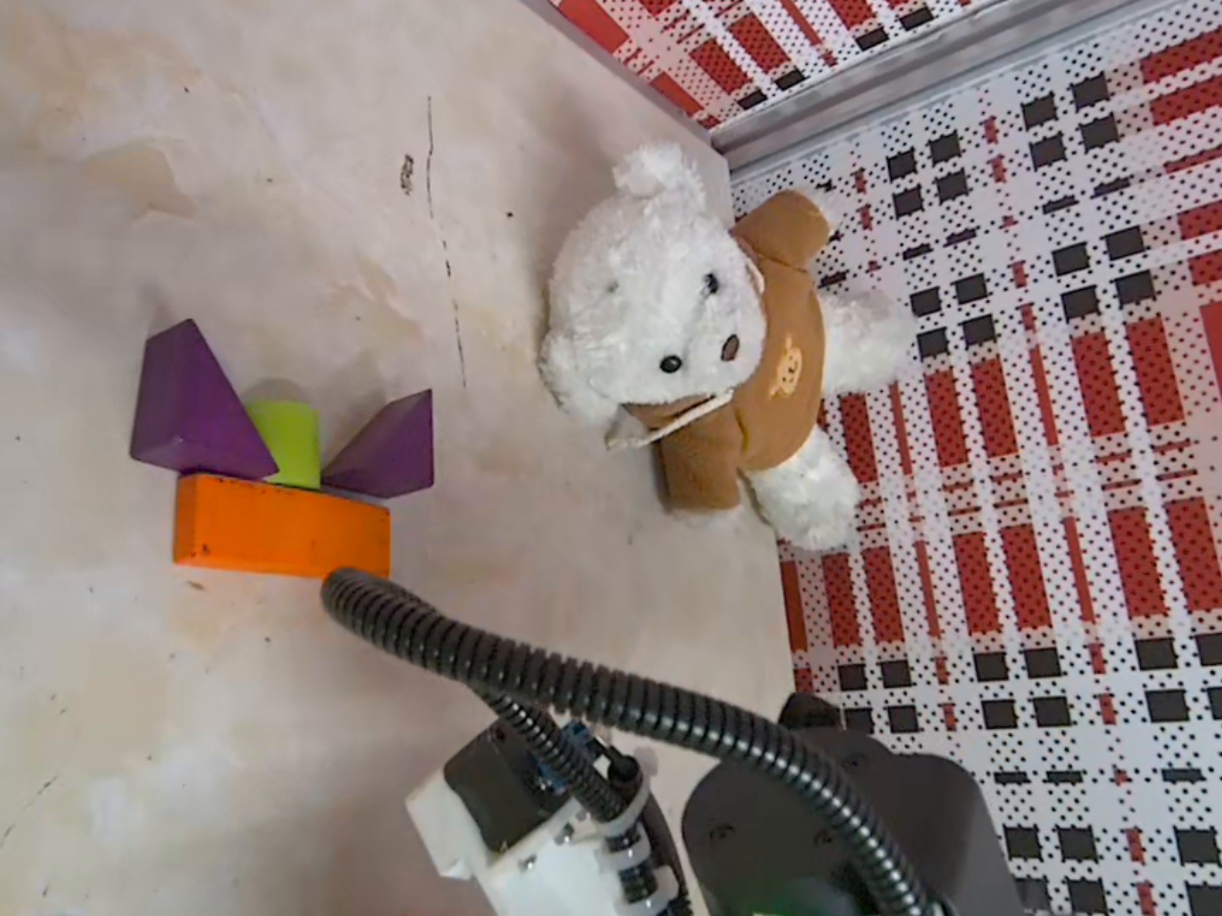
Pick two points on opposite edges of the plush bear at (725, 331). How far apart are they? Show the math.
Real span ≈ 18.8 cm
Edges: (670, 501), (768, 201)
Span in the image = sqrt((768 - 670)^2 + (501 - 201)^2) = 316 px
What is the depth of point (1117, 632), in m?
0.637
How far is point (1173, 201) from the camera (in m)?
0.652
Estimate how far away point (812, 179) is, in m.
0.815
